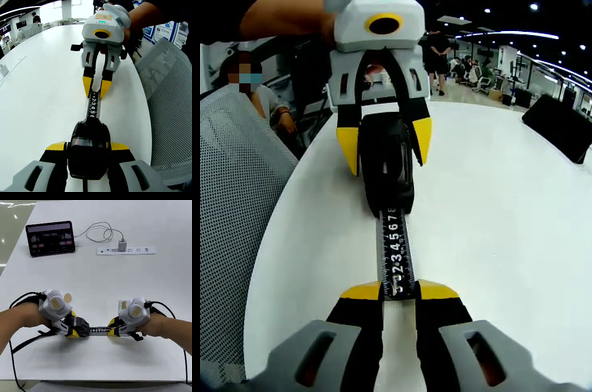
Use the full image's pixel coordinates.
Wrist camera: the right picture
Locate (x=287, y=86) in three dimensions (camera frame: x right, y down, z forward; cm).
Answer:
(-74.7, -77.0, 85.0)

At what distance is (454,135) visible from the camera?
29.4 cm

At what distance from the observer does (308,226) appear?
166 millimetres

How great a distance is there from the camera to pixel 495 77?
3.296 meters

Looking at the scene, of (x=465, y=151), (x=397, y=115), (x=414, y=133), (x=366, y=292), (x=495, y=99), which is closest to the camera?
(x=366, y=292)

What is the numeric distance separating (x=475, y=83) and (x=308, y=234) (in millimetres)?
5310

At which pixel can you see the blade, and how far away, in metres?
(394, 245), 0.135 metres

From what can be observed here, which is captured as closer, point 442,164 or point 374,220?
point 374,220

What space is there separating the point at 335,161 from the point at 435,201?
0.161 meters

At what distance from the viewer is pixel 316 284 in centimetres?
12.3

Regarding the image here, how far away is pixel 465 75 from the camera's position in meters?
3.739

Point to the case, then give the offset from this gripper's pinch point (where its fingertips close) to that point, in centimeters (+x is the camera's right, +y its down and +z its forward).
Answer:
[385,166], offset (-1.1, -8.8, 1.4)

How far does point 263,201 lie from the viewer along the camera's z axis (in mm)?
194

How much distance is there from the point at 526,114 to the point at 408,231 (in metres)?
0.528

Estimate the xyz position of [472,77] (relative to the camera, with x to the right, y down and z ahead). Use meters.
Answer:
(2.124, -3.305, 3.674)

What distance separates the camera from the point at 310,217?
17.5 cm

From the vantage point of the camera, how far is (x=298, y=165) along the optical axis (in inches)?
9.97

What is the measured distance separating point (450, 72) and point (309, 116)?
478.2 centimetres

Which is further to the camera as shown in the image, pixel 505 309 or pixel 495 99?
pixel 495 99
